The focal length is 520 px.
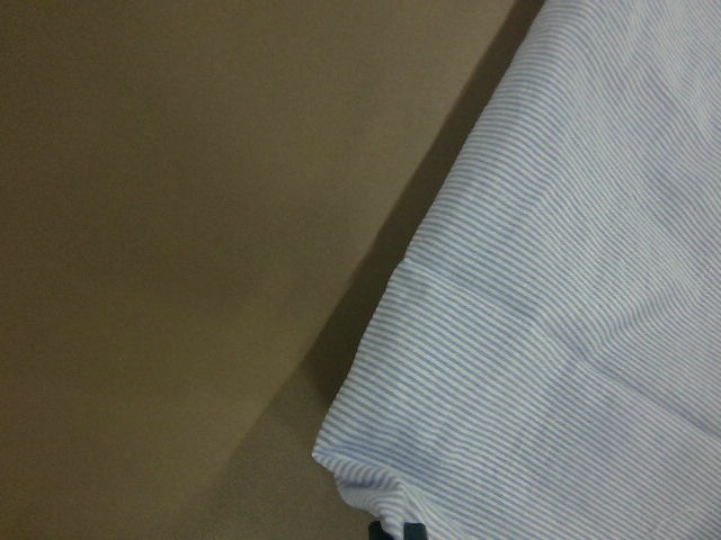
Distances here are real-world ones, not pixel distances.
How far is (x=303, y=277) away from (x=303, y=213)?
2.4cm

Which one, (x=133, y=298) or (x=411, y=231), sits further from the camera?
(x=411, y=231)

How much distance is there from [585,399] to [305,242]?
141mm

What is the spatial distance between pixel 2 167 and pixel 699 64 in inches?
11.68

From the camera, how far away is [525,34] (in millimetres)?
222

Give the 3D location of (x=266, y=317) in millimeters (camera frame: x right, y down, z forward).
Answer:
(-34, 16, 191)

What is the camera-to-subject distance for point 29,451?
0.168 meters

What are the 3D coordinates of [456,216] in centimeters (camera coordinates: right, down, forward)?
(3.7, -2.2, 20.4)

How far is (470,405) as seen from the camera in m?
0.206

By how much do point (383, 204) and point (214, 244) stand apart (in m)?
0.065

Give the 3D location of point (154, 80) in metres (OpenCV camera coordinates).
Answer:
(-0.069, -0.065, 0.175)

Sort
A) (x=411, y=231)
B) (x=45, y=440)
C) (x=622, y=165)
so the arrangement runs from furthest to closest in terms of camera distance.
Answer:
(x=622, y=165)
(x=411, y=231)
(x=45, y=440)

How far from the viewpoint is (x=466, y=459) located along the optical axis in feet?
0.680

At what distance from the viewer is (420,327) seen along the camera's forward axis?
7.75 inches

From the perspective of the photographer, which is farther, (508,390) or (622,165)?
(622,165)

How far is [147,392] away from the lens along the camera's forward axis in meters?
0.179

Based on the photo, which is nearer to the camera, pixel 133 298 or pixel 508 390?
pixel 133 298

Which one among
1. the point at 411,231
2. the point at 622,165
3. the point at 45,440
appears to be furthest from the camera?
the point at 622,165

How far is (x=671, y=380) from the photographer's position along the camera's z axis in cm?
24.7

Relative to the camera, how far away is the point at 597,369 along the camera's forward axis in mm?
232

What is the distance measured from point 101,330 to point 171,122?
0.074 metres

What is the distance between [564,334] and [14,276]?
0.205 metres

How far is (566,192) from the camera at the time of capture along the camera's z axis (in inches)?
8.69
